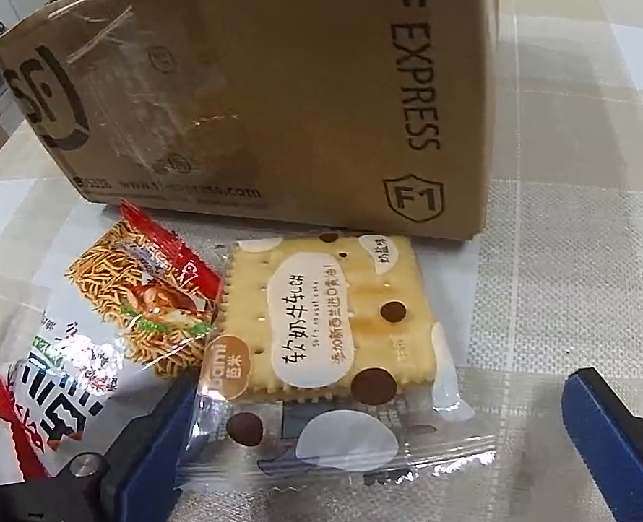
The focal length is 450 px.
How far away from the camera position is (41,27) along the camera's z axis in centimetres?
11.8

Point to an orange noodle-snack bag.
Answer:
[145, 302]

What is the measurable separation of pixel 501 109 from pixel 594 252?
0.09 m

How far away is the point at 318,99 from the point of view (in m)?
0.11

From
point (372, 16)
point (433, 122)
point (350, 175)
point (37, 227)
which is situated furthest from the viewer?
point (37, 227)

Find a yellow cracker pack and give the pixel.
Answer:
[327,331]

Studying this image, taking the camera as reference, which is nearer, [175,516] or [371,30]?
[371,30]

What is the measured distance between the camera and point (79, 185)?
202mm

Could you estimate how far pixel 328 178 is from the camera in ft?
0.46

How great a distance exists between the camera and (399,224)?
5.91 inches

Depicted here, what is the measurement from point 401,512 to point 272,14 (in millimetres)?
137

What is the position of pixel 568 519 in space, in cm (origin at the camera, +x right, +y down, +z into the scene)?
(6.7, 7.5, 9.6)

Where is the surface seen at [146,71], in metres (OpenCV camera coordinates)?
(-0.056, -0.058, 0.122)

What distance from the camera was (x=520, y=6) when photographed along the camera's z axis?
24.9 centimetres

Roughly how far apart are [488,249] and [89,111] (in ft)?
0.53

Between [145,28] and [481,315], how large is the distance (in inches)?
5.44

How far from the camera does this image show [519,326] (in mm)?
134

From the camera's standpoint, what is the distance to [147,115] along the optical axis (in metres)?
0.14

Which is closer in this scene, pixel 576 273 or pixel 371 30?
pixel 371 30
